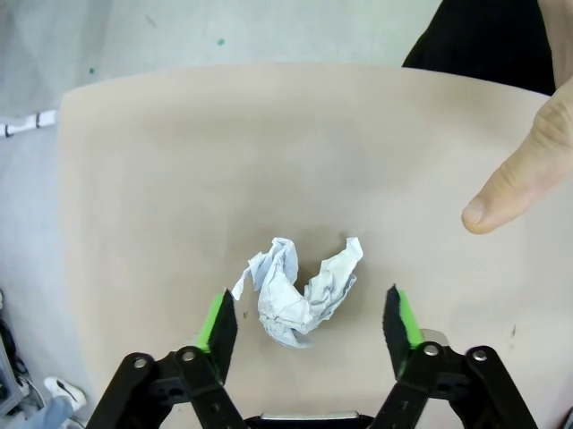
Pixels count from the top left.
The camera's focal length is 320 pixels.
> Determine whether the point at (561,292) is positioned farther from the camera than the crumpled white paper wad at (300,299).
Yep.
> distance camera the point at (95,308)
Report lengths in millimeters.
190 millimeters.
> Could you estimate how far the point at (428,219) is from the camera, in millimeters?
Close to 179 millimeters.
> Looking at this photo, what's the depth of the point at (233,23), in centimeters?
About 100.0 centimeters.
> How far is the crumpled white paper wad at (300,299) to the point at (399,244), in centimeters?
Approximately 7.4 centimeters.
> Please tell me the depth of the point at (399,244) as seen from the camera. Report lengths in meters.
It's about 0.181 meters away.
